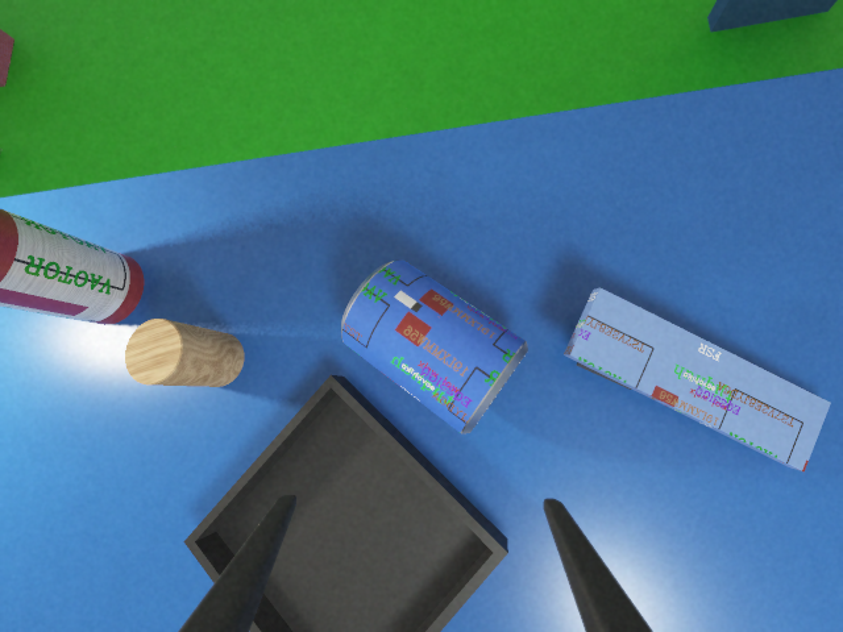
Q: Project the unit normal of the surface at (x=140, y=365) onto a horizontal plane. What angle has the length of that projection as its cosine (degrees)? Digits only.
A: 90
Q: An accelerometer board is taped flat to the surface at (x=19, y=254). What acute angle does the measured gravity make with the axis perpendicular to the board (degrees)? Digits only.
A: 89
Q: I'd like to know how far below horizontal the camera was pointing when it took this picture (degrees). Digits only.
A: 75
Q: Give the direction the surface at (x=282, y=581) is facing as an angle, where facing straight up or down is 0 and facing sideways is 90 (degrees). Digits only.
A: 0
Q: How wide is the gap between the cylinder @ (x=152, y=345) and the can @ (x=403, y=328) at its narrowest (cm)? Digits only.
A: 10.6
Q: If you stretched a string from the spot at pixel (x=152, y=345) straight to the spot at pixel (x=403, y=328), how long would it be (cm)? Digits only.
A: 18.1
